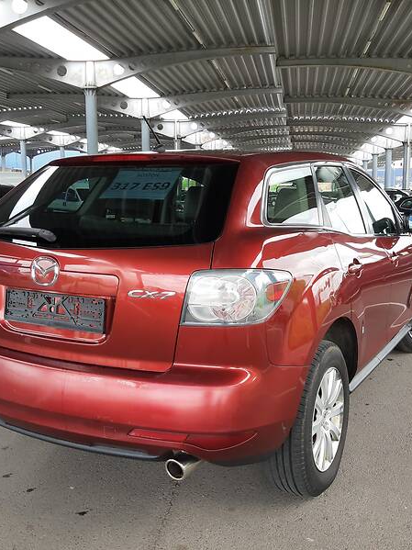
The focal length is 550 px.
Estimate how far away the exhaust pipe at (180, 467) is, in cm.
212.4
